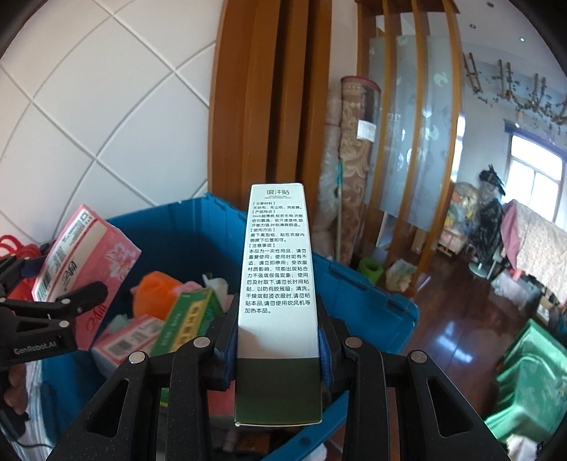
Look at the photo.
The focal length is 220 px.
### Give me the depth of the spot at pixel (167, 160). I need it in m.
I'd say 0.701 m.

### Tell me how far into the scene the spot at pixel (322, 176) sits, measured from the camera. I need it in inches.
38.6 in or so.

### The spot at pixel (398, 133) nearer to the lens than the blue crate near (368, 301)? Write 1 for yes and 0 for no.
0

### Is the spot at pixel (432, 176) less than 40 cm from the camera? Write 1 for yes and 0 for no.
0

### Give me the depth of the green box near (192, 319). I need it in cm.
Its depth is about 21.0 cm.

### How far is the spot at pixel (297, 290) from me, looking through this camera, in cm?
It's roughly 10.4 cm from the lens.

